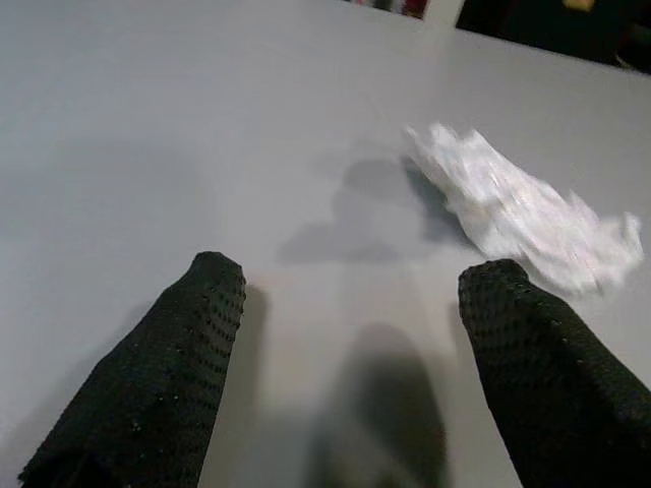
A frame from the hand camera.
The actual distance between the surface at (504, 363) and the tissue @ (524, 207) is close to 9 centimeters.
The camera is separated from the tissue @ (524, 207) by 15 centimeters.
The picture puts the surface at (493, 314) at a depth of 8 centimeters.
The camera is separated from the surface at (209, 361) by 7 centimeters.
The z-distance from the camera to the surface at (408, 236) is 15 centimeters.
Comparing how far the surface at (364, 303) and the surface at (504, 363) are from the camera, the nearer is the surface at (504, 363).
